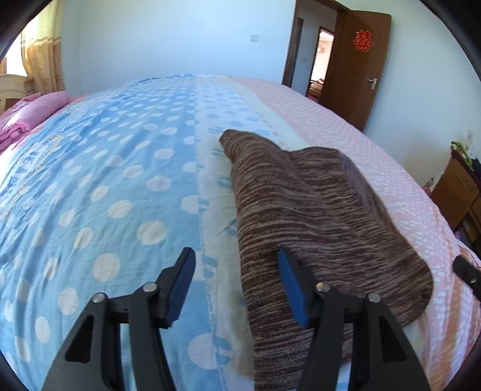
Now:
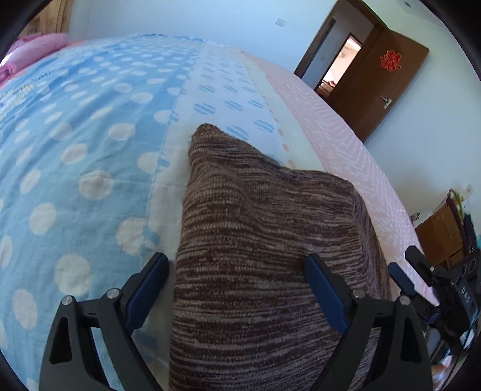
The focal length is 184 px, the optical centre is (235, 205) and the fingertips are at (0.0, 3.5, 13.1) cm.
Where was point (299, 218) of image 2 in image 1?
[298, 178]
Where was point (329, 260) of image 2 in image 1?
[328, 199]
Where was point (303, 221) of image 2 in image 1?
[301, 179]
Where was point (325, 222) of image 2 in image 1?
[319, 177]
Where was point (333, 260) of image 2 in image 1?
[331, 198]
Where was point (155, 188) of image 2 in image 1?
[199, 179]
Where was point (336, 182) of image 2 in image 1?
[323, 150]
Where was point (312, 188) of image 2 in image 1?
[305, 158]
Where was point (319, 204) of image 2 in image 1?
[311, 167]
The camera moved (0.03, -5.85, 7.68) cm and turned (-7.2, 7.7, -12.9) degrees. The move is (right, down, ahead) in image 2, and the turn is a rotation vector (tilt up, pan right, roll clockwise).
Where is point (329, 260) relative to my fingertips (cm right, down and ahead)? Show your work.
Match in image 1: (328, 199)
Lens distortion: too large to triangulate
Depth ≈ 11.8 cm
Right of the camera ≈ 6.9 cm
Down from the camera ≈ 4.1 cm
From the fingertips = (right, down, depth) − fingertips = (6.9, 4.1, 11.8) − (0.0, 3.5, 13.1) = (6.9, 0.6, -1.3) cm
Would closing now pinch that exact spot? no
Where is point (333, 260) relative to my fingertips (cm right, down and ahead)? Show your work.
Match in image 1: (331, 198)
Lens distortion: too large to triangulate
Depth ≈ 12.0 cm
Right of the camera ≈ 7.4 cm
Down from the camera ≈ 4.2 cm
From the fingertips = (right, down, depth) − fingertips = (7.4, 4.2, 12.0) − (0.0, 3.5, 13.1) = (7.4, 0.7, -1.1) cm
Would closing now pinch that exact spot? no
